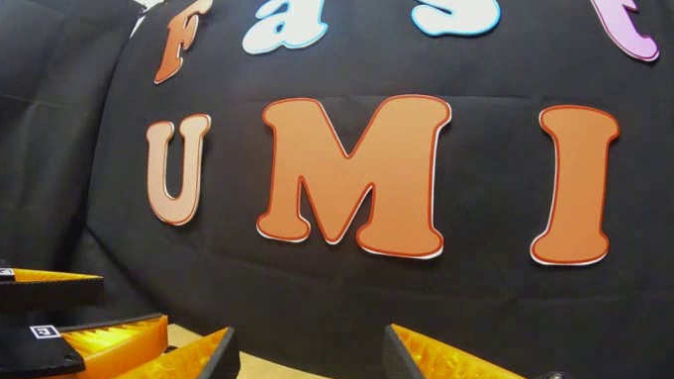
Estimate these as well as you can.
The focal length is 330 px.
Of the spot at pixel (477, 99) and the spot at pixel (60, 268), which has the smaller depth?

the spot at pixel (477, 99)

Quick one: the spot at pixel (489, 341) or the spot at pixel (149, 68), which is farther out from the camera?

the spot at pixel (149, 68)

How distant is the spot at pixel (456, 256) from the spot at pixel (477, 99) in cm?

29.9 cm

